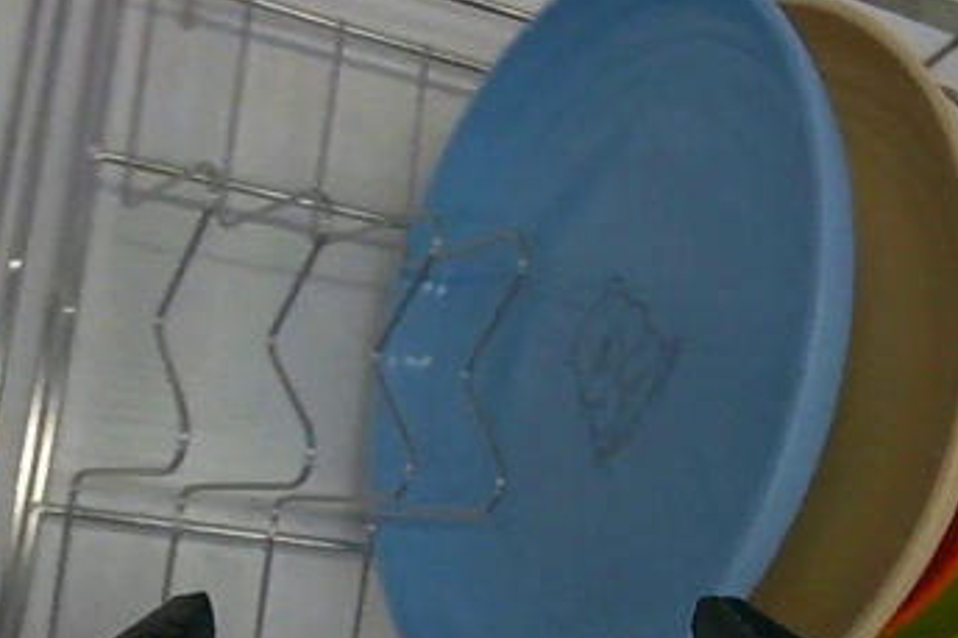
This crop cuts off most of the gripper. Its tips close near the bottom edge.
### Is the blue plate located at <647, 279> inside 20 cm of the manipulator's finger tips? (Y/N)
Y

